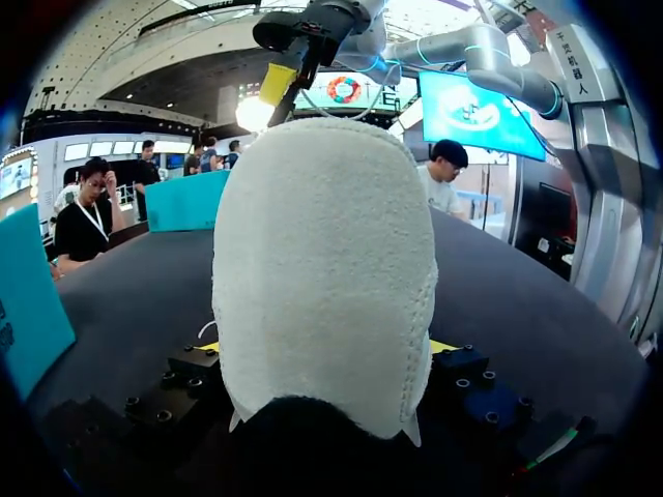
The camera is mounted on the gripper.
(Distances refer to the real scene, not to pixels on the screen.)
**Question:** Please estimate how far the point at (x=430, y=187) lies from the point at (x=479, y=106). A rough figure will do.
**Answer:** About 84 centimeters.

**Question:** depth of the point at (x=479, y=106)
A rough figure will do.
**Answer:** Its depth is about 107 centimeters.

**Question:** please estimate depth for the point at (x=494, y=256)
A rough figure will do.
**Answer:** 31 centimeters, roughly.

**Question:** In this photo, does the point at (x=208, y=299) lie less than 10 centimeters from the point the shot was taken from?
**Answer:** No.

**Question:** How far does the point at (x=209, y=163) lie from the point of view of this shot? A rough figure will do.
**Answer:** The depth is 276 centimeters.

